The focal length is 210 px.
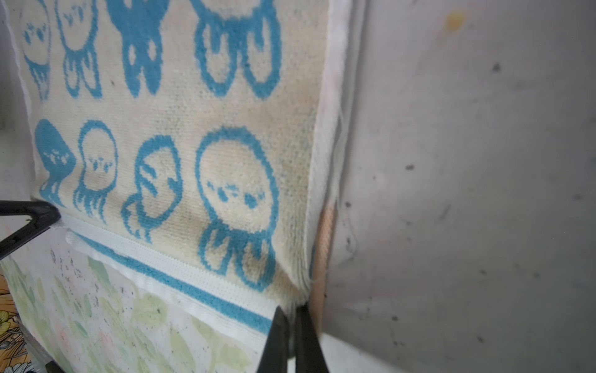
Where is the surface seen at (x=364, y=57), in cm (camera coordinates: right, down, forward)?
(2.2, -4.0, 6.4)

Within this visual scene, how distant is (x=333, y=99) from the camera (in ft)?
0.228

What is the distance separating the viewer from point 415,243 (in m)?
0.070

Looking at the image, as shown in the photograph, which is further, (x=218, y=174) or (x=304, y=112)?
(x=218, y=174)

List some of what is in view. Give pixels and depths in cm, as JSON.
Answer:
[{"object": "towel", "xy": [180, 129], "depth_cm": 10.1}]

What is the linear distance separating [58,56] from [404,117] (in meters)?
0.218

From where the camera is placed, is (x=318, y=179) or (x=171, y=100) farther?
(x=171, y=100)

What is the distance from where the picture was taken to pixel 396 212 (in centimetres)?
7.0

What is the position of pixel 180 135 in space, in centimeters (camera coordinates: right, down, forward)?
(-5.5, -2.8, 10.2)

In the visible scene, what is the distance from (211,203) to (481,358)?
11.7cm

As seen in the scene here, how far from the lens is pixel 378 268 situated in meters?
0.077

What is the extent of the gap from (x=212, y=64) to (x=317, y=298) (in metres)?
0.103

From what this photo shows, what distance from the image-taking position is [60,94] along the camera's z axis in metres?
0.149

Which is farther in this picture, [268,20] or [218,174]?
[218,174]

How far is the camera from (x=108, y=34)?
112 mm

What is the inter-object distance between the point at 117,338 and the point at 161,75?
0.838 feet

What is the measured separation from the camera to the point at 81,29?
122 millimetres

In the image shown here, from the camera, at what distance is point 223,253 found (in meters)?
0.105
